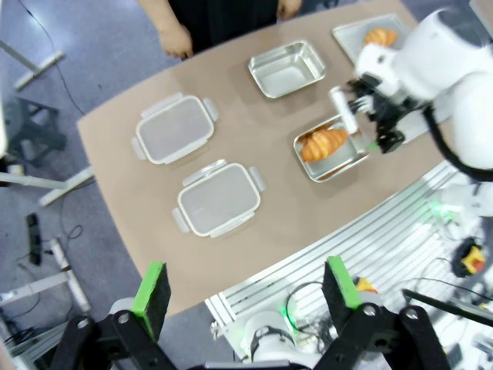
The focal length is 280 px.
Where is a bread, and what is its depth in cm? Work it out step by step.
Position in the image: (324, 142)
Edge pixels: (315, 132), (330, 154)
Apparent span = sqrt((330 - 315)^2 + (154 - 132)^2) = 27 px
True span: about 6.8 cm
Depth = focal length * true span / apparent span = 280 * 6.8 / 27 = 70.5 cm
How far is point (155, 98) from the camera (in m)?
0.71
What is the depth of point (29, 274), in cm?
151.4
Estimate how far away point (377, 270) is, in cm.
83.1
